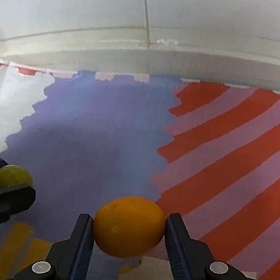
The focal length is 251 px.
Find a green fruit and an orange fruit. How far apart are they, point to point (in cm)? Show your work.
Green fruit: at (12, 176), depth ≈ 14.9 cm
Orange fruit: at (129, 225), depth ≈ 10.7 cm
Gap in the image plane ≈ 7.7 cm
Depth gap = 14.9 - 10.7 = 4.2 cm
Total distance = sqrt(gap in the image plane^2 + depth gap^2) = sqrt(7.7^2 + 4.2^2) = 8.8 cm
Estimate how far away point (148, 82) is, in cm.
25.8
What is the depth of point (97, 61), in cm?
26.9
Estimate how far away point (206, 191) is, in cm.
16.8
